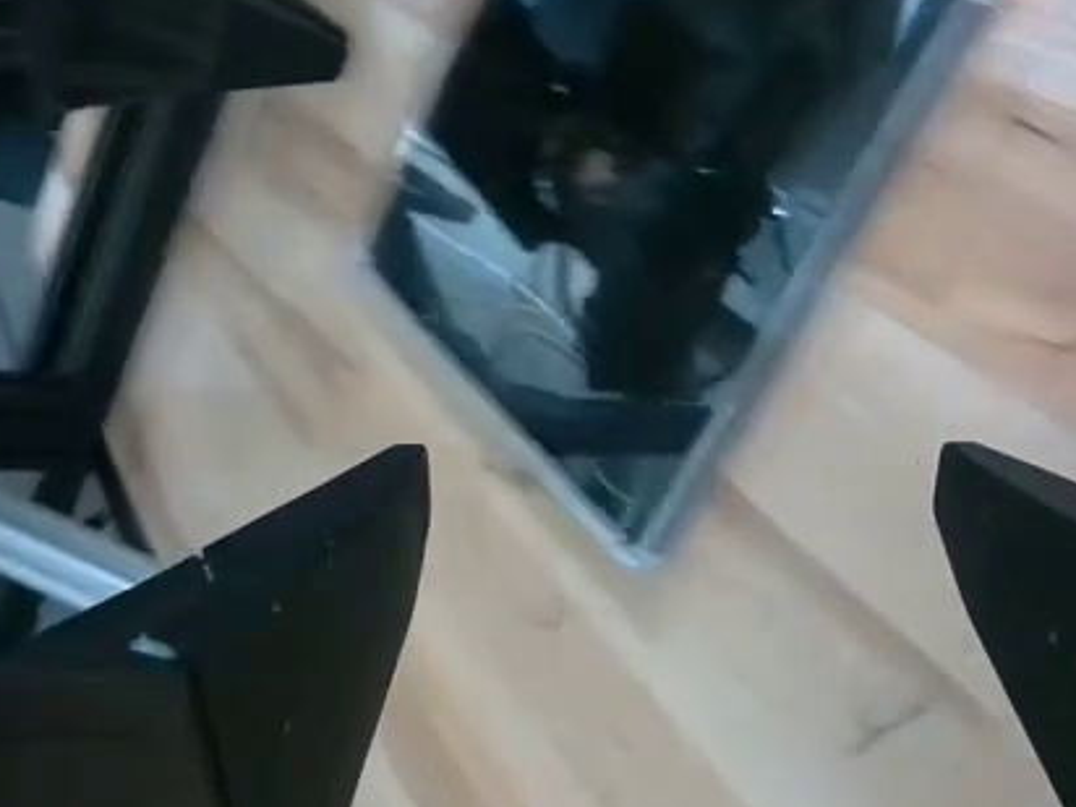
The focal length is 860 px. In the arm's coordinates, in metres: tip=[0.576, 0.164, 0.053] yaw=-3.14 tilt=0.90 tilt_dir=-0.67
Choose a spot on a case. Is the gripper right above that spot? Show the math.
Case: at (667, 233)
Spot straight below the gripper: (897, 483)
Gap right in the picture ≈ -0.048 m
Gap up in the picture ≈ 0.053 m
Picture right, in the arm's axes = (cos(yaw), sin(yaw)) = (cos(-3.14), sin(-3.14)) = (-1.000, -0.002)
Picture up, in the arm's axes = (-sin(yaw), cos(yaw)) = (0.002, -1.000)
Move = gap right × picture right + gap up × picture up = -0.048 × (-1.000, -0.002) + 0.053 × (0.002, -1.000) = (0.048, -0.053) m
New position = tip + move = (0.576, 0.164) + (0.048, -0.053) = (0.624, 0.111) m
Distance to move = √(0.048² + (-0.053)²) = 0.072 m
Lined up (within 0.02 m)? 0.072 ≥ 0.02, so no
